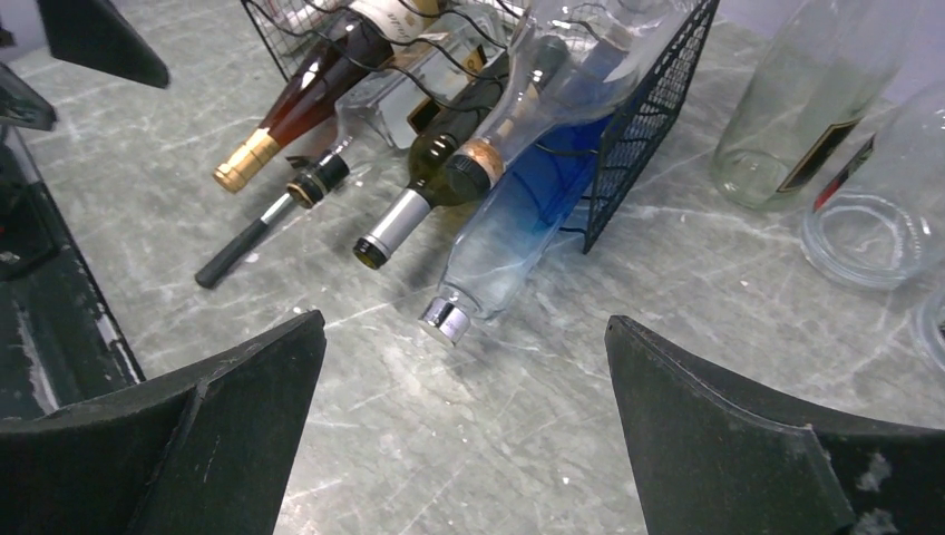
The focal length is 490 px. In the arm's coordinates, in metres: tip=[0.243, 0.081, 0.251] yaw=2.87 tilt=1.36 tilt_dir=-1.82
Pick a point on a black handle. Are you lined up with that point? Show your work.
Black handle: pixel (244, 242)
Where the gripper would land if lowered vertically: (500, 443)
Gap right in the picture ≈ -0.242 m
Gap up in the picture ≈ 0.181 m
Picture right, in the arm's axes = (cos(yaw), sin(yaw)) = (cos(2.87), sin(2.87)) = (-0.963, 0.268)
Picture up, in the arm's axes = (-sin(yaw), cos(yaw)) = (-0.268, -0.963)
Move = gap right × picture right + gap up × picture up = -0.242 × (-0.963, 0.268) + 0.181 × (-0.268, -0.963) = (0.185, -0.239) m
Goal = tip + move = (0.243, 0.081) + (0.185, -0.239) = (0.428, -0.158) m
Length of the move = √(0.185² + (-0.239)²) = 0.302 m
Lined up (within 0.02 m)? 0.302 ≥ 0.02, so no
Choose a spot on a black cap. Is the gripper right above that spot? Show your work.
Black cap: pixel (467, 177)
Where the gripper would land if lowered vertically: (500, 443)
Gap right in the picture ≈ -0.009 m
Gap up in the picture ≈ 0.117 m
Picture right, in the arm's axes = (cos(yaw), sin(yaw)) = (cos(2.87), sin(2.87)) = (-0.963, 0.268)
Picture up, in the arm's axes = (-sin(yaw), cos(yaw)) = (-0.268, -0.963)
Move = gap right × picture right + gap up × picture up = -0.009 × (-0.963, 0.268) + 0.117 × (-0.268, -0.963) = (-0.023, -0.115) m
Goal = tip + move = (0.243, 0.081) + (-0.023, -0.115) = (0.220, -0.034) m
Length of the move = √((-0.023)² + (-0.115)²) = 0.117 m
Lined up (within 0.02 m)? 0.117 ≥ 0.02, so no
